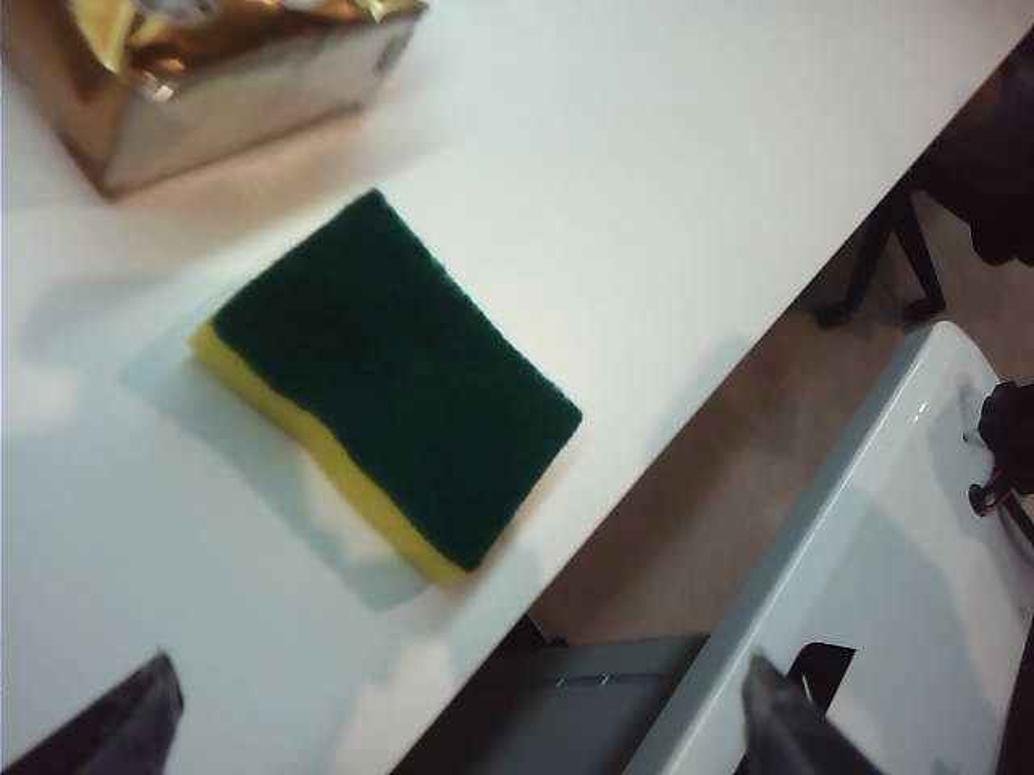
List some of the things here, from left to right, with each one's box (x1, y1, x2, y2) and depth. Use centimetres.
1. white table: [3, 0, 1034, 773], 33.7 cm
2. gold box: [3, 0, 425, 195], 17.6 cm
3. green and yellow sponge: [191, 191, 582, 583], 21.3 cm
4. white table: [628, 323, 1034, 775], 37.5 cm

